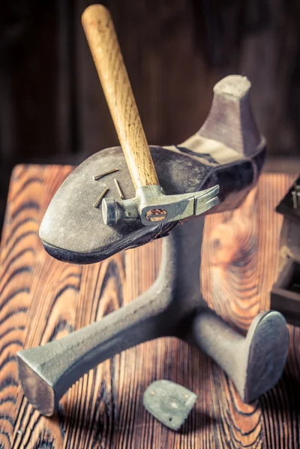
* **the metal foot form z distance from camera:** 115.6 centimeters
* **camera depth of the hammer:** 102.3 centimeters
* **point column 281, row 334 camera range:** 108.8 centimeters
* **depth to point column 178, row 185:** 102.4 centimeters
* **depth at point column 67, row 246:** 97.9 centimeters
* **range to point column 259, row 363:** 109.0 centimeters
